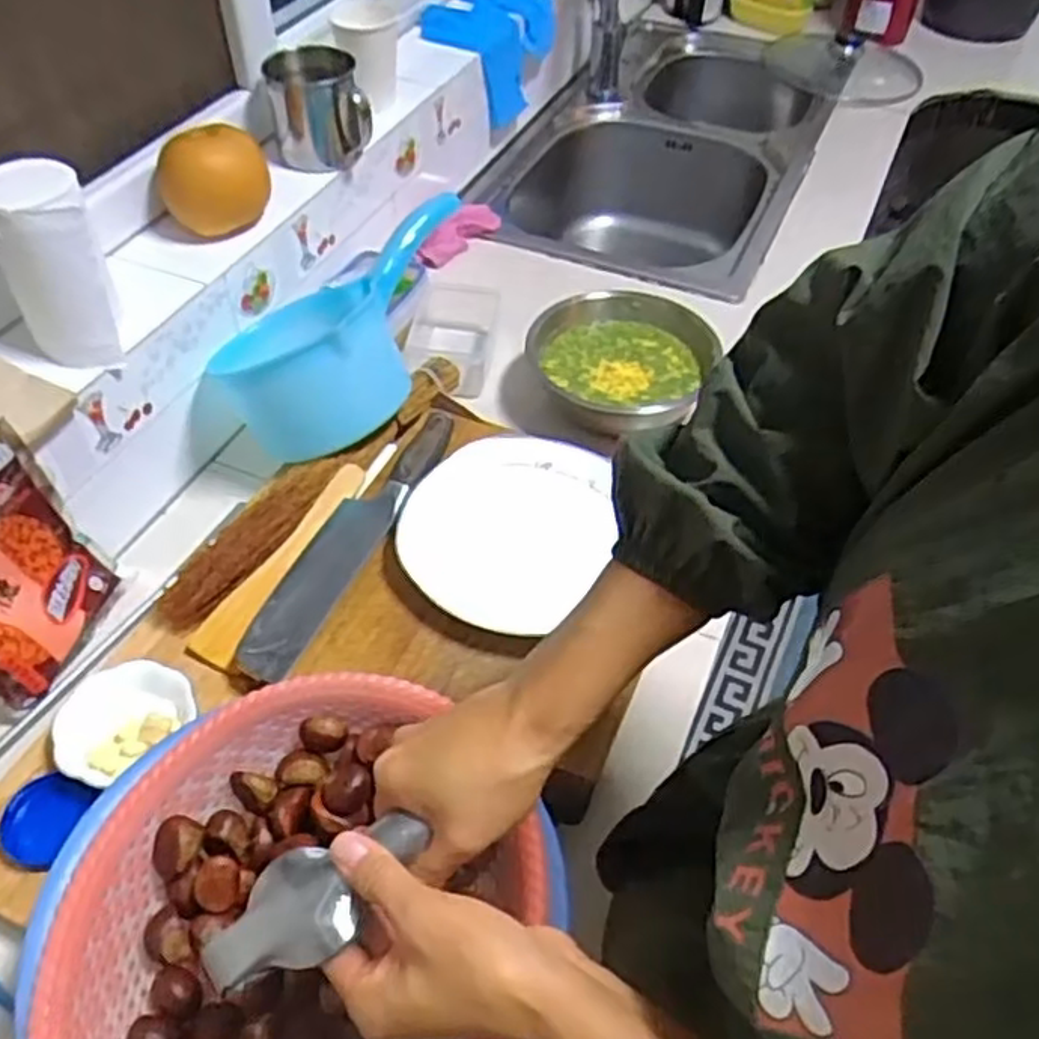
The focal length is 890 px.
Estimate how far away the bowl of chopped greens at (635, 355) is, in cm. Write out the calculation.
Endpoints: (523, 353), (722, 353)
Physical span: about 19.5 cm
Apparent span = 722 - 523 = 199 px
Depth = focal length * physical span / apparent span = 890 * 19.5 / 199 = 87.2 cm
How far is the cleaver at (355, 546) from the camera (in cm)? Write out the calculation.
Endpoints: (441, 411), (245, 679)
Physical span: about 26.6 cm
Apparent span = sqrt((441 - 245)^2 + (679 - 411)^2) = 332 px
Depth = focal length * physical span / apparent span = 890 * 26.6 / 332 = 71.3 cm
